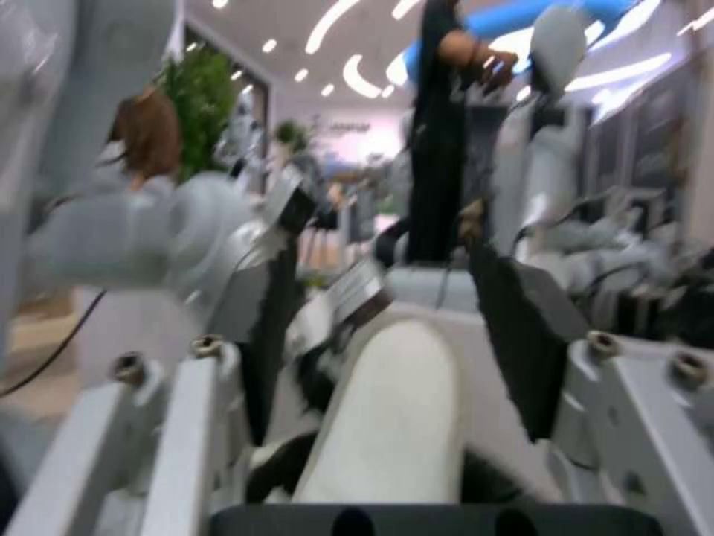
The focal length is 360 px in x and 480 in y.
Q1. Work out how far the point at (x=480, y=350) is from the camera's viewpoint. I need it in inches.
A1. 23.8 in

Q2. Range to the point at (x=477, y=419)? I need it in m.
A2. 0.612 m

